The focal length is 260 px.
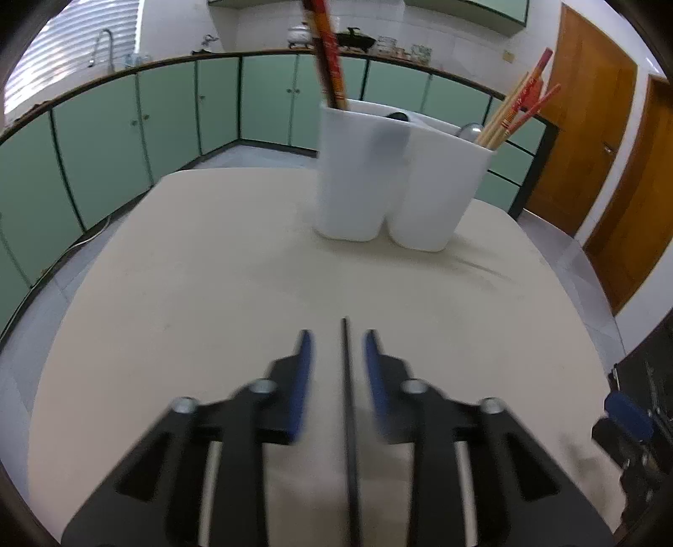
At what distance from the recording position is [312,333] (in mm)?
174

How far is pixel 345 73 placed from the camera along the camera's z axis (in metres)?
1.206

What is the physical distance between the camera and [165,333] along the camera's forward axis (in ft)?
0.501

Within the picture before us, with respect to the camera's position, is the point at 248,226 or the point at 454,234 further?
the point at 454,234

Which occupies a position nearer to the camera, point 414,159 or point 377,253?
point 414,159

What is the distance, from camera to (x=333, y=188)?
0.674ft

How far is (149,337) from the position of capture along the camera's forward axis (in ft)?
0.483

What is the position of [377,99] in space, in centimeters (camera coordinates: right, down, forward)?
(23.6, -104.9, 127.1)

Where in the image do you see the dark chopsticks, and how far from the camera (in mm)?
(326, 55), 113 mm

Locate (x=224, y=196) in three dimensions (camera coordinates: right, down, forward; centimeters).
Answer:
(-13.7, -9.6, 28.1)

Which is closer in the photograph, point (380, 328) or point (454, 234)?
point (380, 328)

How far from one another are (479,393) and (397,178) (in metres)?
0.181

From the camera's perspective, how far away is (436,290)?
21.9 cm

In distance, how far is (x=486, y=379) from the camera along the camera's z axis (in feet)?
0.525

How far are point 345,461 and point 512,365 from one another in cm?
15.3

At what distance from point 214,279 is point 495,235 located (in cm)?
34.3

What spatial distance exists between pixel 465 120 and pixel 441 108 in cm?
15.3

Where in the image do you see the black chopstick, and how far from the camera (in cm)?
(348, 404), 13.8 cm

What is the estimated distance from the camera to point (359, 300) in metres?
0.199
